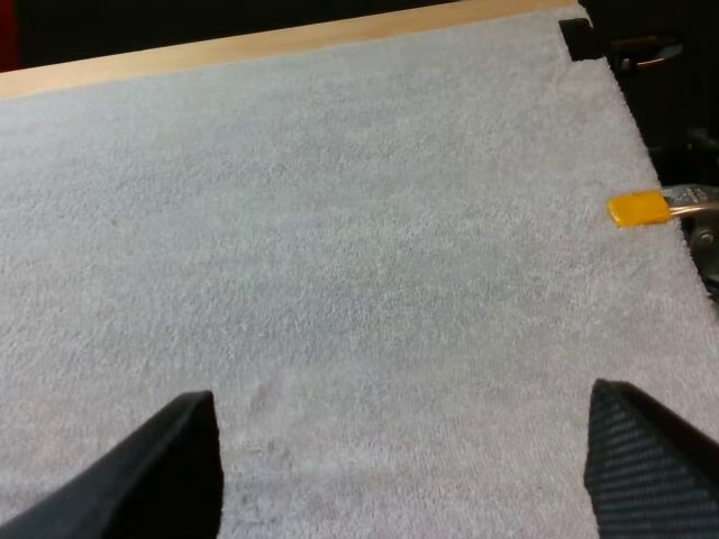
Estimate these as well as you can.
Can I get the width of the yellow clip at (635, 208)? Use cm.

About 3.6 centimeters.

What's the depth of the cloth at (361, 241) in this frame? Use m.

Roughly 0.451 meters from the viewpoint.

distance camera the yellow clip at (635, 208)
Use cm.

The depth is 43.2 centimeters.

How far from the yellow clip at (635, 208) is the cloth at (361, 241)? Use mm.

My estimate is 174 millimeters.

